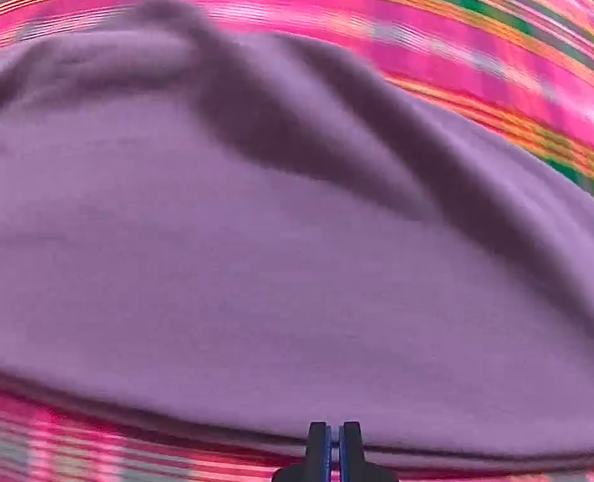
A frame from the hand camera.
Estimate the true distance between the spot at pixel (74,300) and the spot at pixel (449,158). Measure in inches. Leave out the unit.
7.4
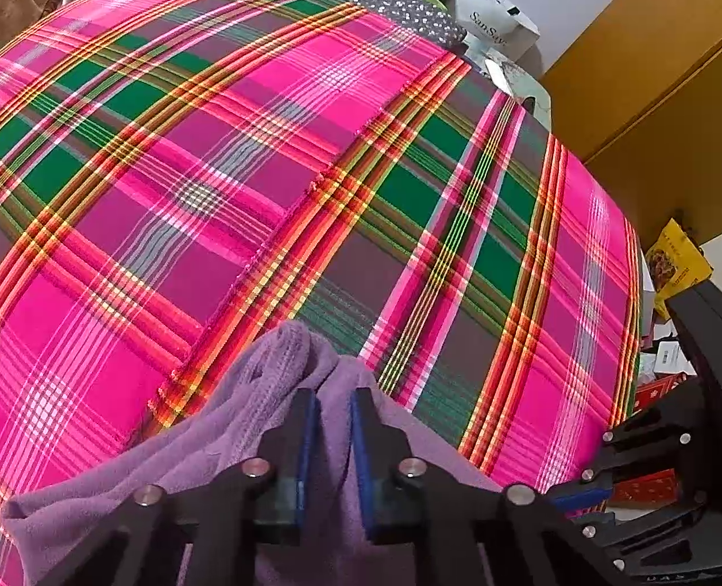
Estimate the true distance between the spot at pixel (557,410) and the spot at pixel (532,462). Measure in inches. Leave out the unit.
1.7
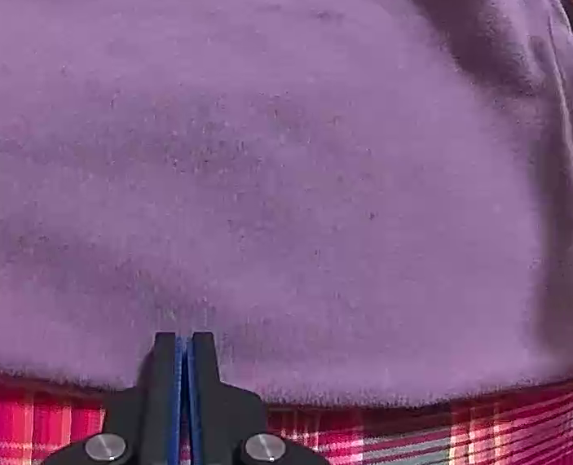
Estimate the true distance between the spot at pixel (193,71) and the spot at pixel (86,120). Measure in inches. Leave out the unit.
1.4
